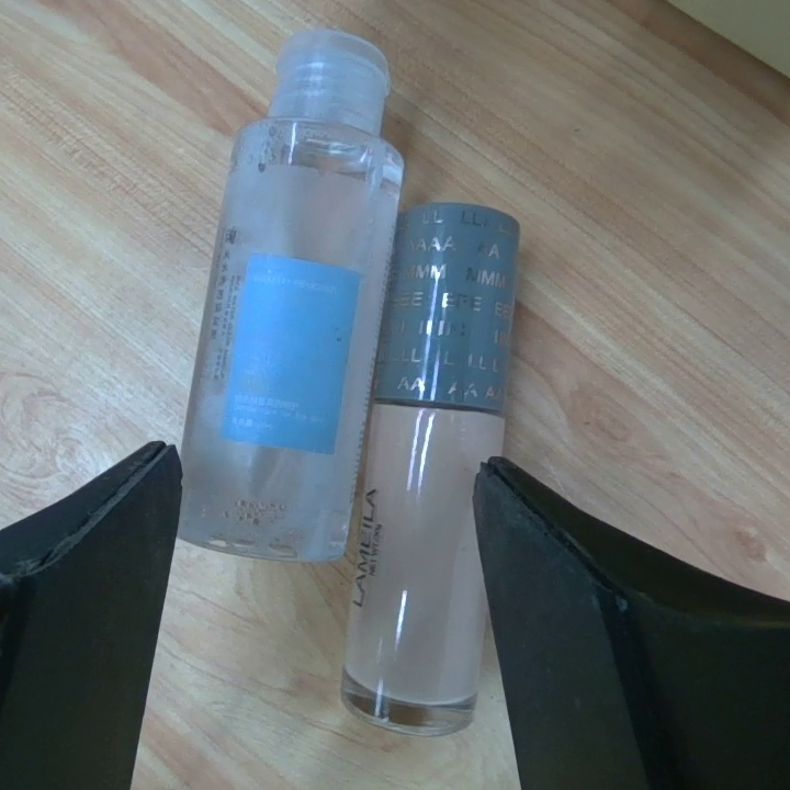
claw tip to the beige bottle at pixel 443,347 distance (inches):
1.5
